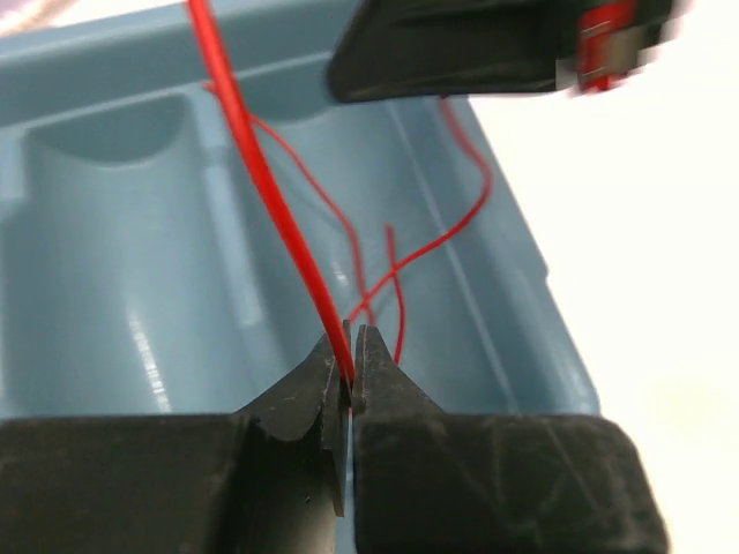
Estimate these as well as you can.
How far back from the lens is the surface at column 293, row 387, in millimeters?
92mm

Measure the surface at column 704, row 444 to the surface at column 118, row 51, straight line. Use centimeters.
41.3cm

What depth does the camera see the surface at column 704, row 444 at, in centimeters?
27.1cm

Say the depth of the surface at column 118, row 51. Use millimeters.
251mm

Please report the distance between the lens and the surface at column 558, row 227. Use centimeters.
31.5cm

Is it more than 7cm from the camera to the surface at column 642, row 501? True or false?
false

